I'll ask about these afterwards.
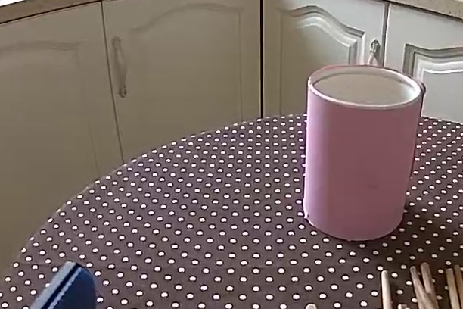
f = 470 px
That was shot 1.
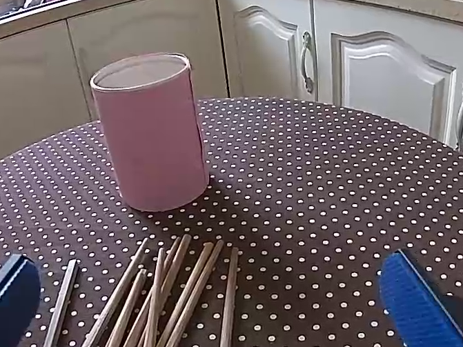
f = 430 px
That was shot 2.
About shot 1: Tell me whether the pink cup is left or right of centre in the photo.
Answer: Right.
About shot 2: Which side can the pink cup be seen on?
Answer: Left.
